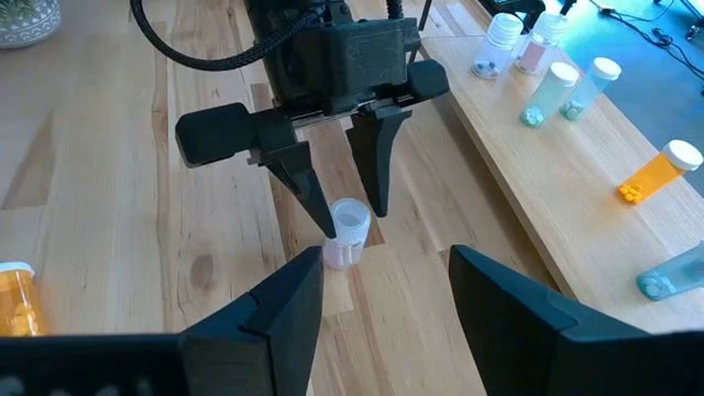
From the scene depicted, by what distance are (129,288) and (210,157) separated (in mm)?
146

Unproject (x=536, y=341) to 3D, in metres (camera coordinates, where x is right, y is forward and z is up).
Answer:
(0.032, 0.063, -0.026)

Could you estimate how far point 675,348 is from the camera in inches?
1.53

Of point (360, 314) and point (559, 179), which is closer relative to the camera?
point (360, 314)

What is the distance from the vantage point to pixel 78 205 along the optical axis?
29.7 centimetres

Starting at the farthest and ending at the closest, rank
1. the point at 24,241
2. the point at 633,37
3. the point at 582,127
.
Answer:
the point at 633,37
the point at 582,127
the point at 24,241

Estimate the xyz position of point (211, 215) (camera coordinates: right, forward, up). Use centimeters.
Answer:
(-12.8, 31.0, -1.5)

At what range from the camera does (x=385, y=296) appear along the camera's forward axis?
292 mm

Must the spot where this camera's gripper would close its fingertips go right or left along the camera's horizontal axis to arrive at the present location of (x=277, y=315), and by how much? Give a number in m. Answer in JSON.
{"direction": "left", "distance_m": 0.025}

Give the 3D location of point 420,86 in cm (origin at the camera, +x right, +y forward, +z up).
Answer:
(4.6, 26.2, 8.3)

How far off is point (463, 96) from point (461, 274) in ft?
1.075

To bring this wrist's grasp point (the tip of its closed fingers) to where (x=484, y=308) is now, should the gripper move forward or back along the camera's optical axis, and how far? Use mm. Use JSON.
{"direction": "back", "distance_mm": 27}

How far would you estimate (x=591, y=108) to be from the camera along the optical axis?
1.320 feet

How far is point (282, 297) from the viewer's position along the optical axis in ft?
0.232

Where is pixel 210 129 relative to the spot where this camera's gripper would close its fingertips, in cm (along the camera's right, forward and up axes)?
(-9.0, 8.2, 5.6)

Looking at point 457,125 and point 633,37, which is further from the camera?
point 633,37

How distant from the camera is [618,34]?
2.498 m

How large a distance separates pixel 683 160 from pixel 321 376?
32.4 centimetres

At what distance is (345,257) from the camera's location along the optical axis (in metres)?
0.285

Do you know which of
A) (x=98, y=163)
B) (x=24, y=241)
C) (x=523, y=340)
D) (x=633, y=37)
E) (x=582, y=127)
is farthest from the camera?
(x=633, y=37)

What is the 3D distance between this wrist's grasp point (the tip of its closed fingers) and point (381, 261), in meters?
0.204

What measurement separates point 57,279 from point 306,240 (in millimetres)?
186

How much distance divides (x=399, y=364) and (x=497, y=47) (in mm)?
328

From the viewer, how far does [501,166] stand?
1.090 ft

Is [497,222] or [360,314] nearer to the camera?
[360,314]

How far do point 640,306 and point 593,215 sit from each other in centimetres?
8.2

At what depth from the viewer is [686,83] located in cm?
225.0
